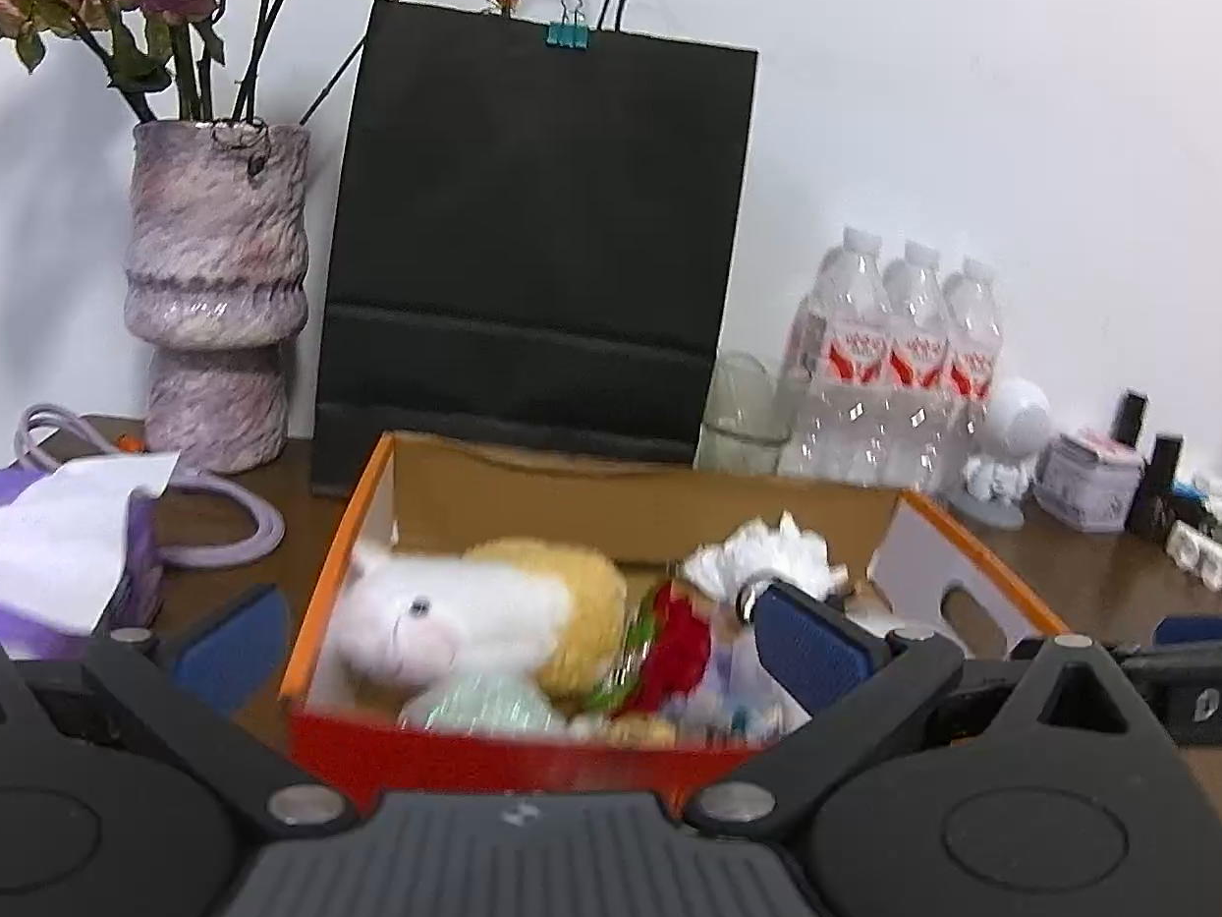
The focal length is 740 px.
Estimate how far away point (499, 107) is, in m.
0.43
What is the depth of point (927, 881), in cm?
4.4
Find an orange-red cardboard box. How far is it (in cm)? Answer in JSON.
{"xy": [426, 492], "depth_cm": 41.3}
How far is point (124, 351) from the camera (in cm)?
56.0
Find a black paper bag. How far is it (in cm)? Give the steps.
Position in the image: (535, 235)
Opposite edges: (333, 242), (724, 296)
Span in the image = √((724 - 333)² + (296 - 242)²) = 395 px
Real span ≈ 24.8 cm
Depth = focal length × real span / span in the image = 740 × 24.8 / 395 = 46.5 cm
